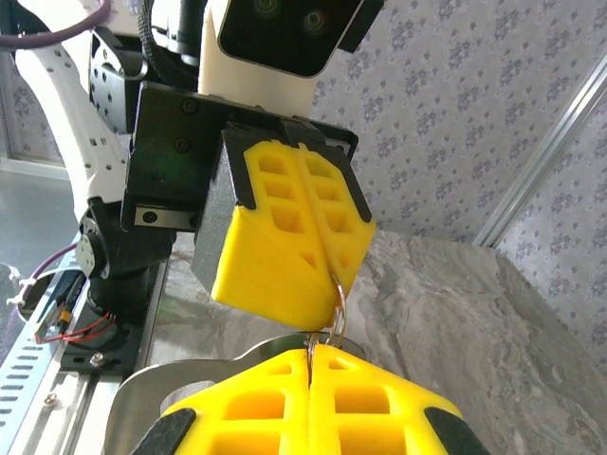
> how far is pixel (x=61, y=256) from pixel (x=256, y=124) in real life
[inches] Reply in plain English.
A string stretched from pixel (x=256, y=124) to pixel (x=61, y=256) would measure 18.0 inches.
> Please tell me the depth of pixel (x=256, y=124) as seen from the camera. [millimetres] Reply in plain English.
In camera coordinates, pixel (x=256, y=124) has a depth of 148 millimetres.
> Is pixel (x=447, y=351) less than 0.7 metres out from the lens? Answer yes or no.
Yes.
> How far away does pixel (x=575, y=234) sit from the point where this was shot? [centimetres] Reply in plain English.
Looking through the camera, pixel (x=575, y=234) is about 72.8 centimetres away.
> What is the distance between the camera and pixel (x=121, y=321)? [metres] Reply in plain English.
In camera coordinates, pixel (x=121, y=321) has a depth of 0.422 metres.
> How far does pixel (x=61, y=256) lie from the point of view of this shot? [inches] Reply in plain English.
The distance between the lens and pixel (x=61, y=256) is 19.0 inches.
